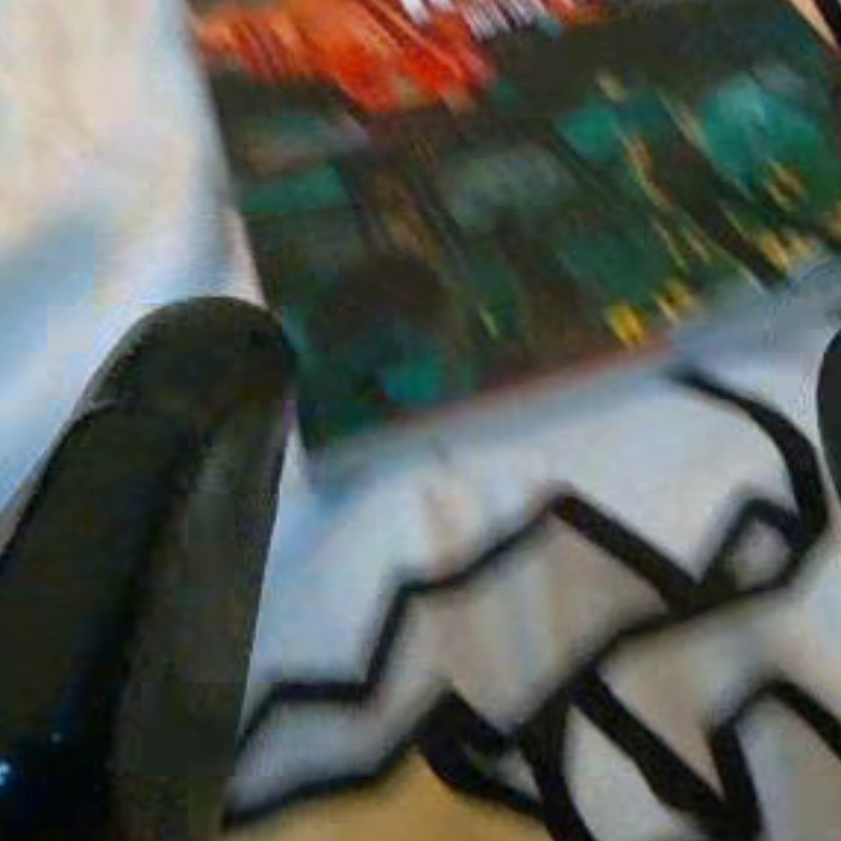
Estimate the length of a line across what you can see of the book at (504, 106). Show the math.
Actual span ≈ 13.7 cm
Edges: (237, 198), (793, 7)
Span in the image = √((793 − 237)² + (198 − 7)²) = 588 px
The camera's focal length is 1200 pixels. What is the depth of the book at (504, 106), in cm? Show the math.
Distance from the camera = focal length × actual span / span in the image = 1200 × 13.7 / 588 = 28.0 cm
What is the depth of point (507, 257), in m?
0.244
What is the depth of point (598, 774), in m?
0.190
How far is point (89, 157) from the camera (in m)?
0.284
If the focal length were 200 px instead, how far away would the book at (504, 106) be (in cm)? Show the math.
Distance from the camera = focal length × actual span / span in the image = 200 × 13.7 / 588 = 4.7 cm
